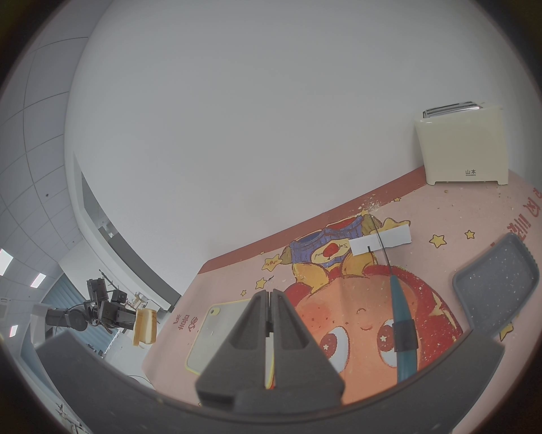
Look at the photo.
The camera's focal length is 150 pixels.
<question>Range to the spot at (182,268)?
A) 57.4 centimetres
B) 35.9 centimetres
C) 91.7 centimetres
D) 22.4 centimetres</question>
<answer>C</answer>
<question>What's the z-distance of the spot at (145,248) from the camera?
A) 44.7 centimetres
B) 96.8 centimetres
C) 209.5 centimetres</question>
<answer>B</answer>
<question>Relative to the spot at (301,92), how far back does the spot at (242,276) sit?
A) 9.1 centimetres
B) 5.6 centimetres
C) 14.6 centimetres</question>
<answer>C</answer>
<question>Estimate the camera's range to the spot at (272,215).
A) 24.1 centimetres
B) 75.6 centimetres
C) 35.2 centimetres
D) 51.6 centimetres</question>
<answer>D</answer>
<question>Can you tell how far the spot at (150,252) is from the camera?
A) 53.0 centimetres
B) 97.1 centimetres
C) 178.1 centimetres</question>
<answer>B</answer>
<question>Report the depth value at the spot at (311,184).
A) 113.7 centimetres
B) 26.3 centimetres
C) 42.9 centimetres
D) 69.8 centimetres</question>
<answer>C</answer>
